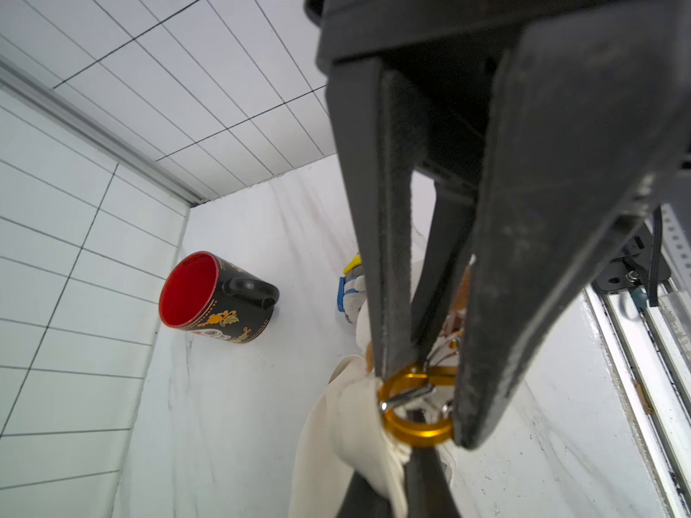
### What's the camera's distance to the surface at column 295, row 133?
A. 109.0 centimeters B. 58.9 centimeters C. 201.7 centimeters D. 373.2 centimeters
B.

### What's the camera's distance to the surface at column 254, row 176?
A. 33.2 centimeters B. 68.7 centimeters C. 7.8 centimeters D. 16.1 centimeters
B.

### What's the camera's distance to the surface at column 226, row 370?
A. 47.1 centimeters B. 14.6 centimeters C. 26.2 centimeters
A.

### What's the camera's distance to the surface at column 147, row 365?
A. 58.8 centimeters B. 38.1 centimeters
A.

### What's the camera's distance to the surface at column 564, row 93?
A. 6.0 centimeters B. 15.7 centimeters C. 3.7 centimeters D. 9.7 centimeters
C.

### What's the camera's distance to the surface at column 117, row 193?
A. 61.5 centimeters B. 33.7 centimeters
A.

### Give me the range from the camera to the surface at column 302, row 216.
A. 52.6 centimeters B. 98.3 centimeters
A.

